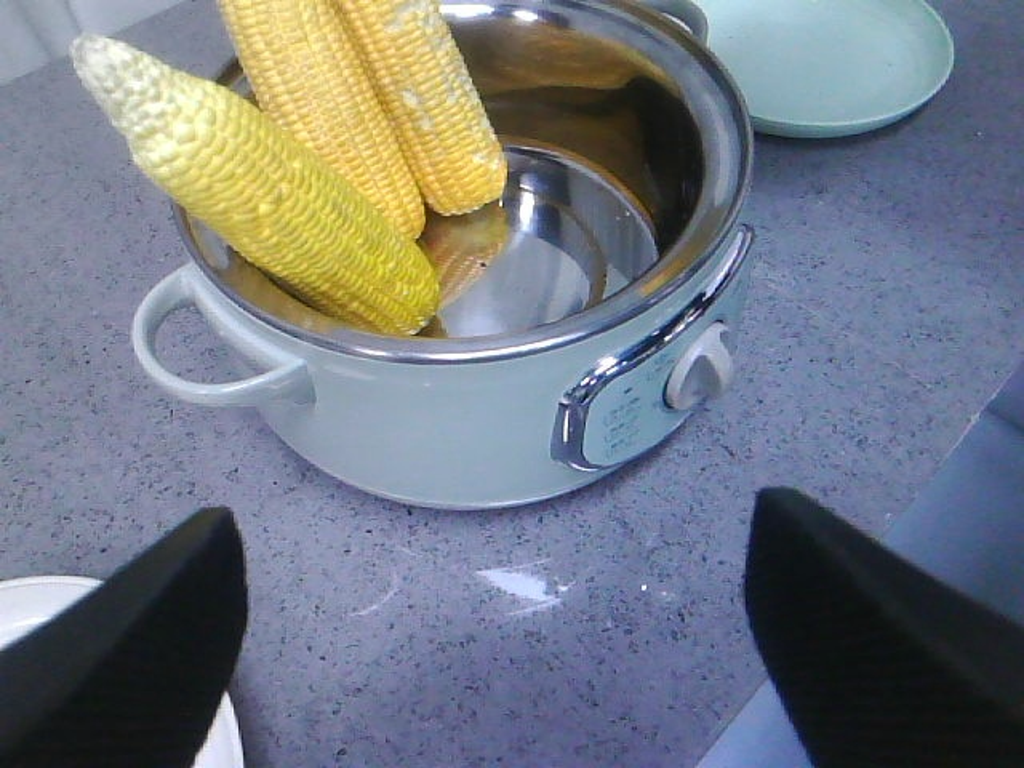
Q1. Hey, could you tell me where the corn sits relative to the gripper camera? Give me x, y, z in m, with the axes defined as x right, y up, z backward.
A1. (-0.085, 0.060, -0.260)

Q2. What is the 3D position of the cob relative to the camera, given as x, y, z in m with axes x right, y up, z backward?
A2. (-0.082, 0.121, -0.333)

